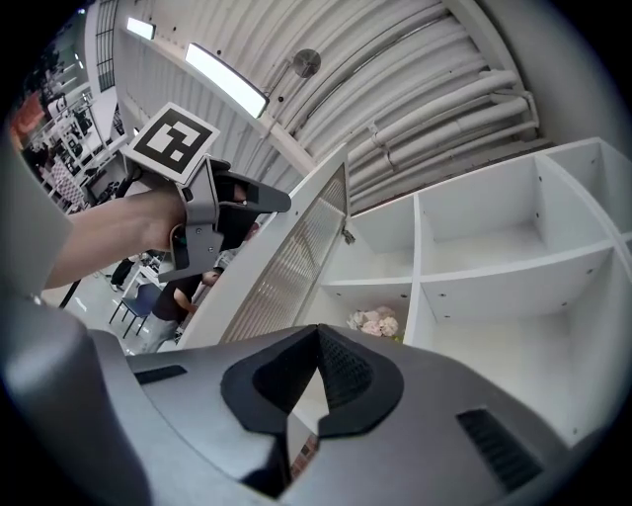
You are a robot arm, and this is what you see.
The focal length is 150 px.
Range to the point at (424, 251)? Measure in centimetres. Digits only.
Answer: 30.1
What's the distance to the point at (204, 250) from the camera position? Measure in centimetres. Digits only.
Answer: 12.8
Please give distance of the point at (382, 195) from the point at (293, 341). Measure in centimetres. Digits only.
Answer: 131.7
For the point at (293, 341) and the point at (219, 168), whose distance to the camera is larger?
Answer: point at (219, 168)
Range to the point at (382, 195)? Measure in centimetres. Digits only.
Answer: 115.2
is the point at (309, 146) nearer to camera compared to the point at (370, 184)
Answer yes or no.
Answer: no
